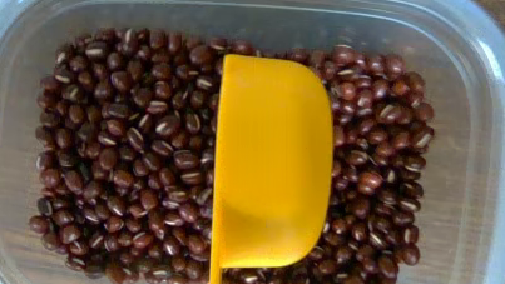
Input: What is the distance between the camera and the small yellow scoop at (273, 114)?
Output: 10.3 centimeters
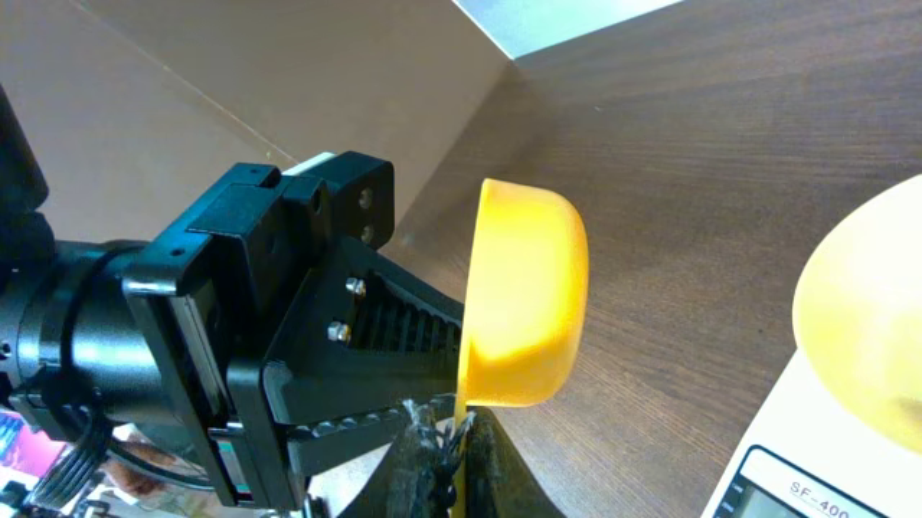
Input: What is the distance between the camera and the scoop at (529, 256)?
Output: 9.7 centimeters
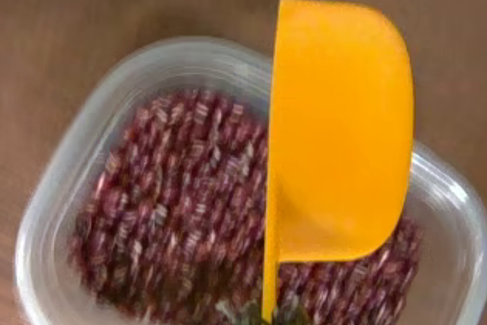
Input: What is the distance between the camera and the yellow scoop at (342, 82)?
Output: 10.2 centimeters
